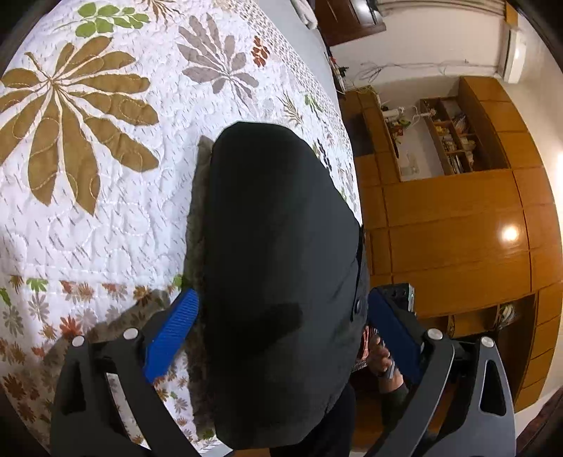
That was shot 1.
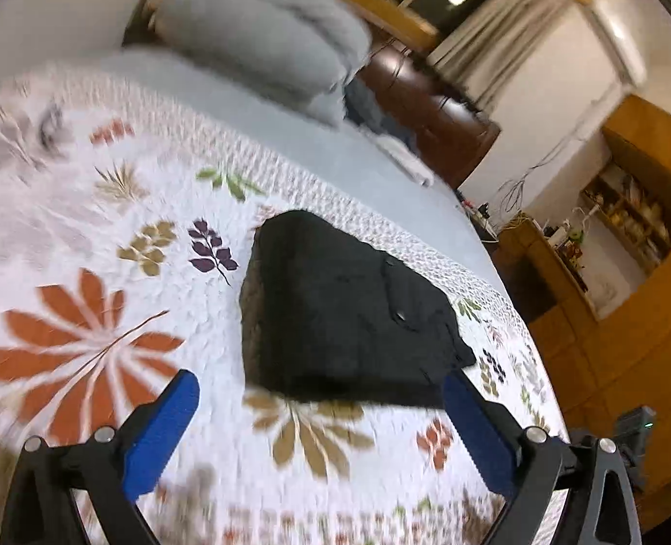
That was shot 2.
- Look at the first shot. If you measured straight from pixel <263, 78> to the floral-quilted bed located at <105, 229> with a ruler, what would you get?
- About 0.335 m
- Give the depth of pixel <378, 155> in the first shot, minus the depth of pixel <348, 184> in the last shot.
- 0.976 m
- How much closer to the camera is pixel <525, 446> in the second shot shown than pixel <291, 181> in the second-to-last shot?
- 0.074 m
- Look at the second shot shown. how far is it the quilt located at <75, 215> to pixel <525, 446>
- About 0.421 m
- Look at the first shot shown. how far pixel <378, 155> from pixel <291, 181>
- About 1.987 m
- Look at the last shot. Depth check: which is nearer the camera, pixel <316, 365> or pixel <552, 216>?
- Pixel <316, 365>
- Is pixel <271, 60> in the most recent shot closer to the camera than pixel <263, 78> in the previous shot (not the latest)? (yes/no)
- No
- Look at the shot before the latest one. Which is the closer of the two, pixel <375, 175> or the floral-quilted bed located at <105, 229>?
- The floral-quilted bed located at <105, 229>
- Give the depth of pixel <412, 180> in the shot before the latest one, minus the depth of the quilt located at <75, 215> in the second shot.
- 1.373 m
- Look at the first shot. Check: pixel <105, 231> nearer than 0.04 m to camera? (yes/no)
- No
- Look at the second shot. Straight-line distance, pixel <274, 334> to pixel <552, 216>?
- About 2.913 m
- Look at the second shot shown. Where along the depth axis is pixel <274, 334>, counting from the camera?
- About 0.306 m
